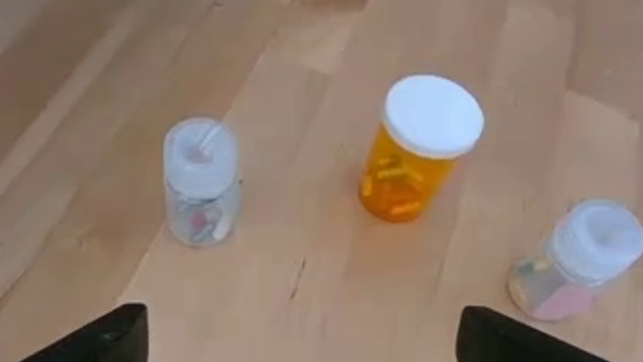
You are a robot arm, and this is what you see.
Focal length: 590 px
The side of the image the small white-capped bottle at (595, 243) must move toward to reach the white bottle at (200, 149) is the left.
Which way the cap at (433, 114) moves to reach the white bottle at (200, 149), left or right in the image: left.
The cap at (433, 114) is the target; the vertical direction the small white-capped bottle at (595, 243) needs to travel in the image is up.
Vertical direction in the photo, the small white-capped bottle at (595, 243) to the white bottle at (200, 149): up.
